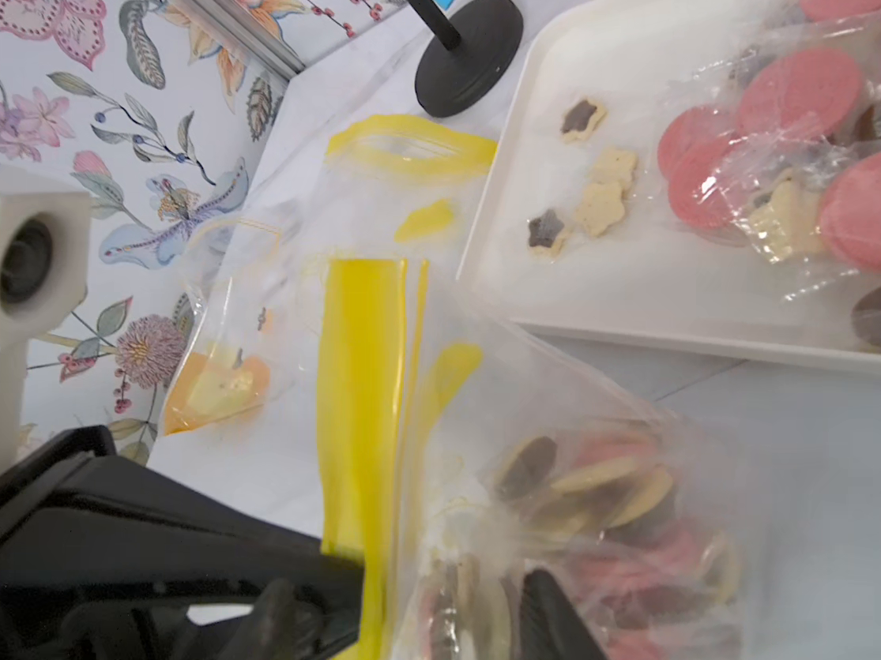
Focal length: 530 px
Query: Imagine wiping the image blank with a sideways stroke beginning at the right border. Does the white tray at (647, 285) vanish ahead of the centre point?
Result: yes
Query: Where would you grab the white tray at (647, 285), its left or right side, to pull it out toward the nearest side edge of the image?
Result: right
